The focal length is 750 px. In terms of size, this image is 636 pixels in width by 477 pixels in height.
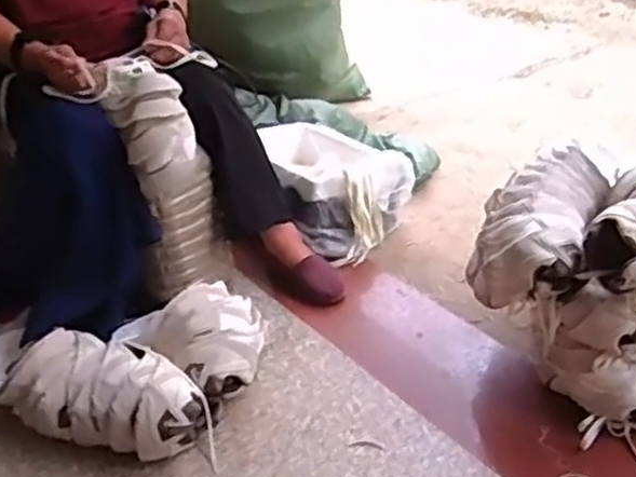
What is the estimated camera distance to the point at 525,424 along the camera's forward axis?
3.655 feet

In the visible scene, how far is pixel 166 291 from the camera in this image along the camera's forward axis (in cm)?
145.1

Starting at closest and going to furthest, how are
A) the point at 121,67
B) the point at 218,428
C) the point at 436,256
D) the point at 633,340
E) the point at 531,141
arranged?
the point at 633,340
the point at 218,428
the point at 121,67
the point at 436,256
the point at 531,141

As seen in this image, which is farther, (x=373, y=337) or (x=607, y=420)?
(x=373, y=337)

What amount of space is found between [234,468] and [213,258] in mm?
462

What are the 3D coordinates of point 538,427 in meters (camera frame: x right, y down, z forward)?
(0.341, 0.290, 1.104)

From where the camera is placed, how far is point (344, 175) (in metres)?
1.542

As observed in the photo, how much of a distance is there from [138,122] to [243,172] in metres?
0.254

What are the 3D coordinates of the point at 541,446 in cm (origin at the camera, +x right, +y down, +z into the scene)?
(33.8, 31.0, 107.6)

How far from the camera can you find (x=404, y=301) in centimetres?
142.4

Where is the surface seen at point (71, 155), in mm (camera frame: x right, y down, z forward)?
(-399, -137, 1301)

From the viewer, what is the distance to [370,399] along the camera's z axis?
3.972 ft

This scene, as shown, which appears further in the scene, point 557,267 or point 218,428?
point 218,428

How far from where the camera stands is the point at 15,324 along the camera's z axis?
57.77 inches

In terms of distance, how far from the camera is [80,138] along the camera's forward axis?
1299 mm

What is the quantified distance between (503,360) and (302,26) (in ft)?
4.360

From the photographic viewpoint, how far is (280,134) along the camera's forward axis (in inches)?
74.81

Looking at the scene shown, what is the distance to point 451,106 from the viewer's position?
96.99 inches

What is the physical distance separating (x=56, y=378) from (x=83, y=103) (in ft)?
1.498

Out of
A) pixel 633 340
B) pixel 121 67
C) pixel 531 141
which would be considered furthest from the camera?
pixel 531 141

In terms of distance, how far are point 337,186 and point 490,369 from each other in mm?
531

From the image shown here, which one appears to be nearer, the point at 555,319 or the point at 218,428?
the point at 555,319

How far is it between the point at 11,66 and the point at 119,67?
0.666 feet
